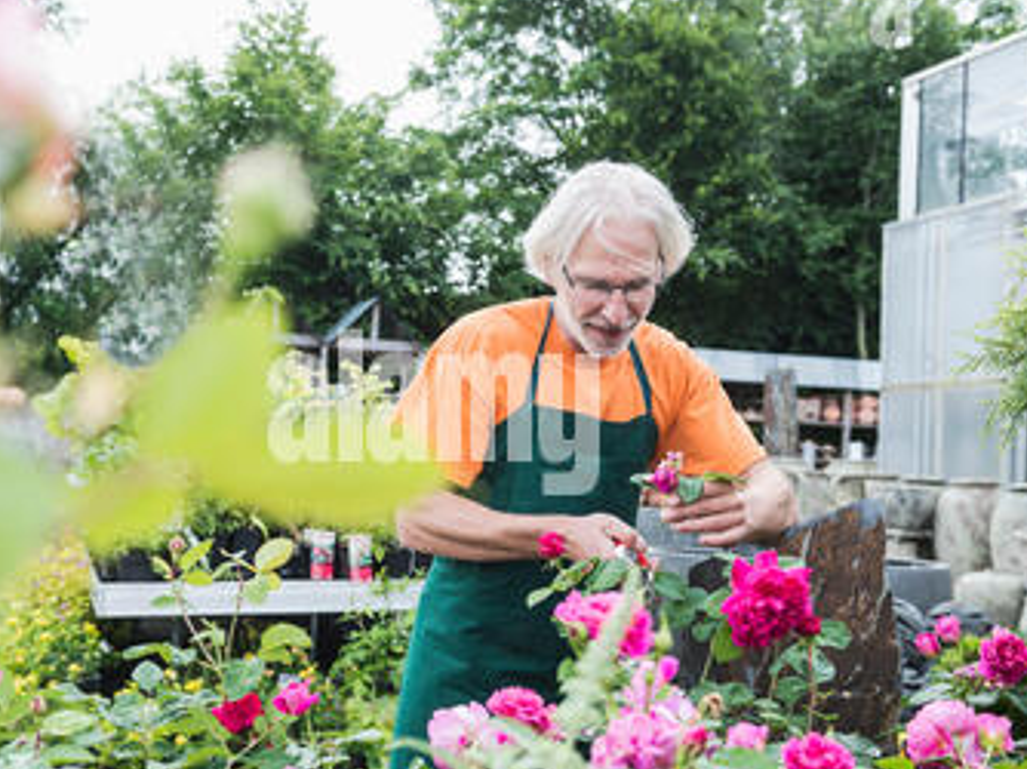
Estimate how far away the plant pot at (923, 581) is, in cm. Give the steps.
Opposite edges: (888, 584), (952, 584)
Physical size ≈ 23.0 cm
Size in pixels = 952 − 888 = 64 px
Focal length ≈ 1020 px
Depth = focal length × physical size / size in pixels = 1020 × 23.0 / 64 = 366.6 cm
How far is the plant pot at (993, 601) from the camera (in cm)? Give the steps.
Opposite edges: (953, 597), (1024, 597)
Physical size ≈ 32.5 cm
Size in pixels = 1024 − 953 = 71 px
Depth = focal length × physical size / size in pixels = 1020 × 32.5 / 71 = 466.9 cm
